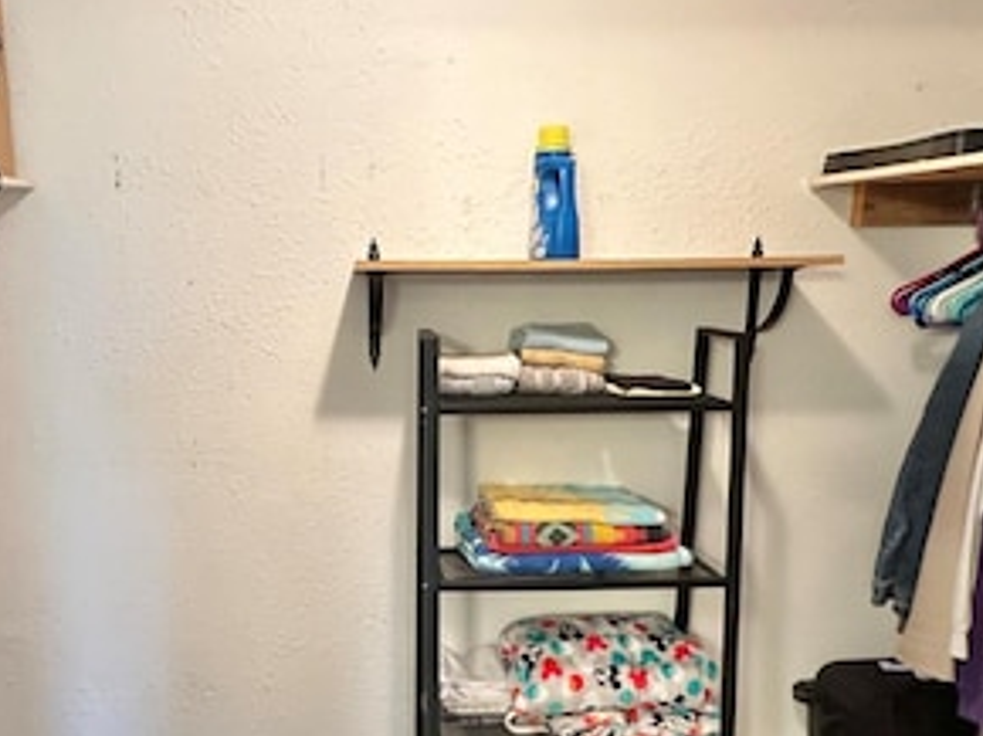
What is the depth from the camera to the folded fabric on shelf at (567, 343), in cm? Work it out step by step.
Edge pixels: (509, 339), (613, 344)
Actual size across the view ~ 19.0 cm
Apparent size = sqrt((613 - 509)**2 + (344 - 339)**2) = 104 px
Focal length ~ 930 px
Depth = focal length * actual size / apparent size = 930 * 19.0 / 104 = 169.9 cm
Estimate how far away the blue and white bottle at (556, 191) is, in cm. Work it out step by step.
Edge pixels: (556, 123), (556, 261)
Actual size across the view ~ 25.0 cm
Apparent size = 261 - 123 = 138 px
Depth = focal length * actual size / apparent size = 930 * 25.0 / 138 = 168.5 cm
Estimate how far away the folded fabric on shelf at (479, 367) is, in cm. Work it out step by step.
Edge pixels: (437, 367), (521, 367)
Actual size across the view ~ 14.2 cm
Apparent size = 521 - 437 = 84 px
Depth = focal length * actual size / apparent size = 930 * 14.2 / 84 = 157.2 cm
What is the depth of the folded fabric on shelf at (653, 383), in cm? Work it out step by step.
Edge pixels: (605, 390), (702, 390)
Actual size across the view ~ 17.5 cm
Apparent size = 702 - 605 = 97 px
Depth = focal length * actual size / apparent size = 930 * 17.5 / 97 = 167.8 cm
